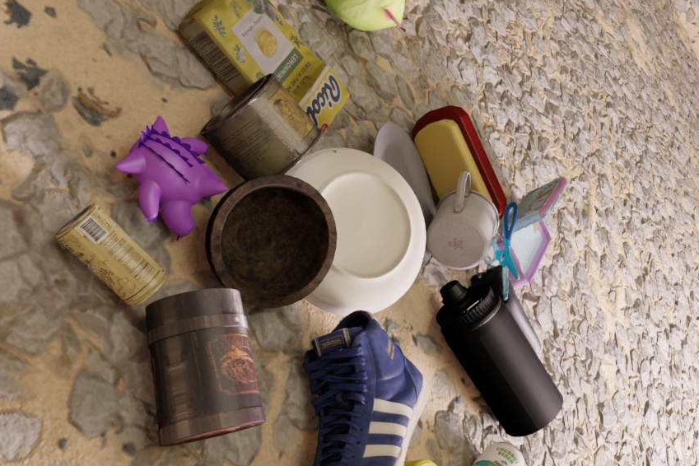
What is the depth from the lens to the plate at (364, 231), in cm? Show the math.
Edge pixels: (345, 148), (345, 316)
Physical span across the line of sight ≈ 17.6 cm
Span in the image = 316 - 148 = 168 px
Focal length ≈ 760 px
Distance from the camera = focal length · physical span / span in the image = 760 · 17.6 / 168 = 79.6 cm
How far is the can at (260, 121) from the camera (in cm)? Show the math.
Edge pixels: (227, 163), (297, 102)
Physical span across the line of sight ≈ 9.0 cm
Span in the image = √((297 - 227)² + (163 - 102)²) = 93 px
Distance from the camera = focal length · physical span / span in the image = 760 · 9.0 / 93 = 73.5 cm
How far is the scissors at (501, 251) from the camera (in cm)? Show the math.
Edge pixels: (507, 204), (507, 300)
Physical span across the line of sight ≈ 12.1 cm
Span in the image = 300 - 204 = 96 px
Distance from the camera = focal length · physical span / span in the image = 760 · 12.1 / 96 = 95.8 cm
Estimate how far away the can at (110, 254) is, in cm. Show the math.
Edge pixels: (72, 218), (154, 294)
Physical span across the line of sight ≈ 8.7 cm
Span in the image = √((154 - 72)² + (294 - 218)²) = 112 px
Distance from the camera = focal length · physical span / span in the image = 760 · 8.7 / 112 = 59.0 cm
